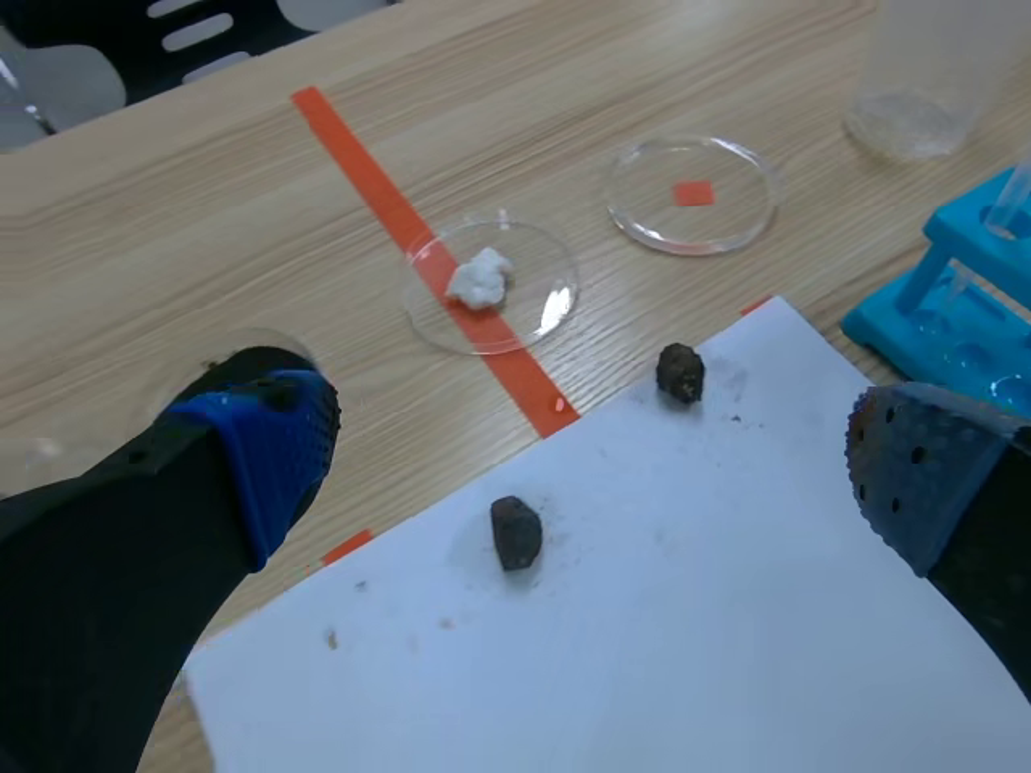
To set a block down between the dark stone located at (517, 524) and the red square in the image, which side of the dark stone should it go on, right or left?
(A) right
(B) left
Answer: A
Should I advise someone starting from the red square to search to the right in the image for the dark stone?
(A) yes
(B) no
Answer: B
If a banner gradually covered the image from the bottom up, which of the red square or the dark stone would be hidden first?
(A) the red square
(B) the dark stone
Answer: B
Which would a lidar pulse from the camera bounce back from sooner: the dark stone or the red square?
(A) the red square
(B) the dark stone
Answer: B
If the camera focused exactly on the dark stone, would the red square be blurred because it lies behind the focus or in front of the focus?
(A) in front of the focus
(B) behind the focus
Answer: B
